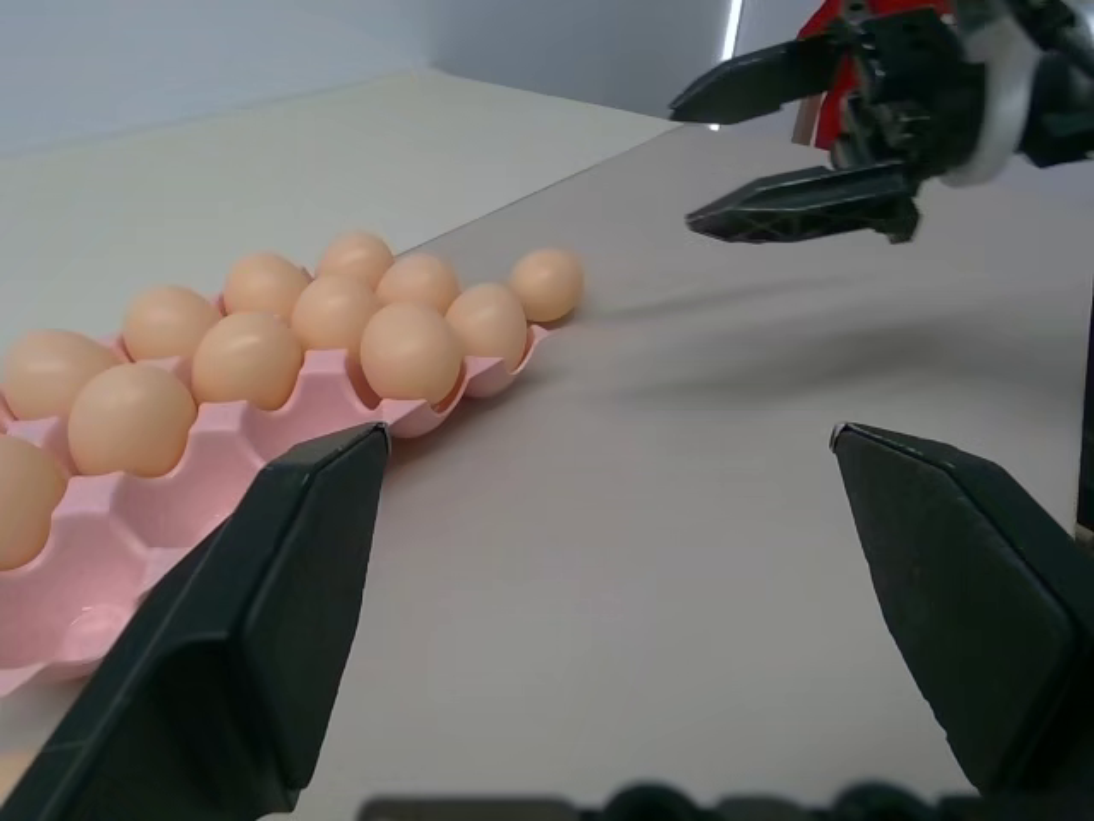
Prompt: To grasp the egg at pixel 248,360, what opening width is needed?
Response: It measures about 3.8 cm.

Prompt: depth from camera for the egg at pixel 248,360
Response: It's roughly 24.9 cm from the lens.

